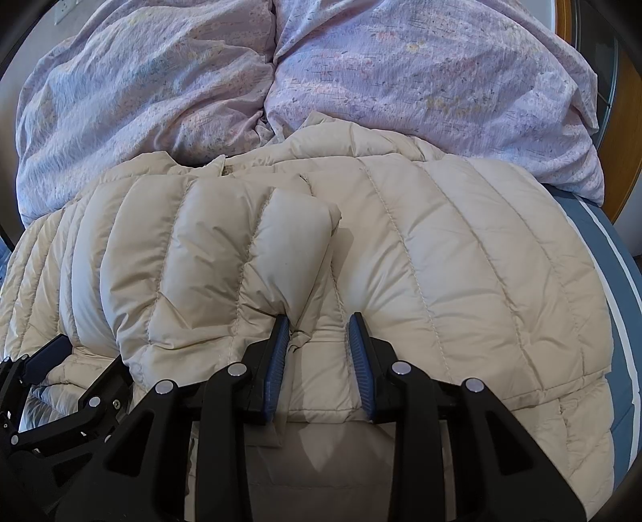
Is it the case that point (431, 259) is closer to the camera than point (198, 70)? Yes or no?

yes

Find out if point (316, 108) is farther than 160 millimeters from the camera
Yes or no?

yes

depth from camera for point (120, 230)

98 millimeters

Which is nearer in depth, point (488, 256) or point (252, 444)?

point (252, 444)

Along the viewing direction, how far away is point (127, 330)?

88 millimeters

